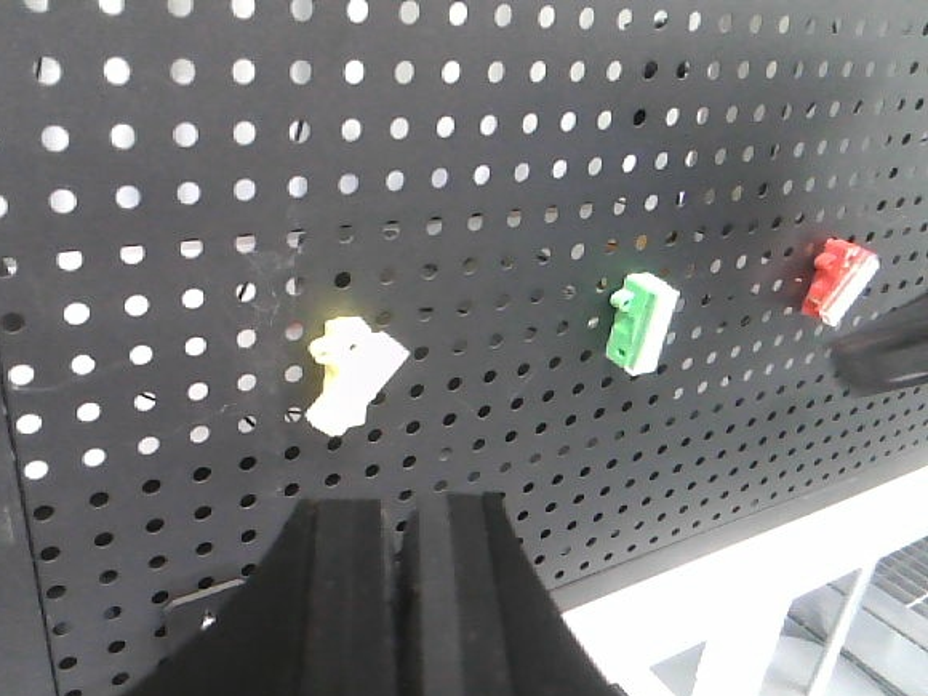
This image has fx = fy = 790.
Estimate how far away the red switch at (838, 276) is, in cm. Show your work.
True size ≈ 3.6 cm
Edges: (814, 315), (858, 246)
Apparent size = √((858 - 814)² + (315 - 246)²) = 82 px
Depth = focal length · true size / apparent size = 790 · 3.6 / 82 = 34.7 cm
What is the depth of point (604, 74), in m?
0.27
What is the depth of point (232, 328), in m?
0.24
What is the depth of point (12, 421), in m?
0.23
